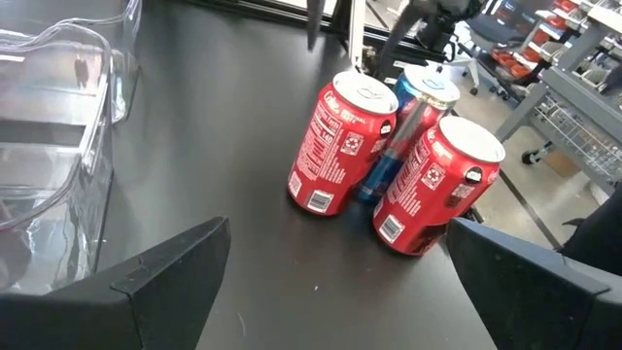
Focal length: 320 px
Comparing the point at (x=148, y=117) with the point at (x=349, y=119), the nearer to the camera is the point at (x=349, y=119).
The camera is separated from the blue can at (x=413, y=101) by 0.26 meters.
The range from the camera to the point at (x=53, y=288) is 0.20 meters.
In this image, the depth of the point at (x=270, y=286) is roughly 0.24 meters.
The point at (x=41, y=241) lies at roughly 0.21 meters from the camera.
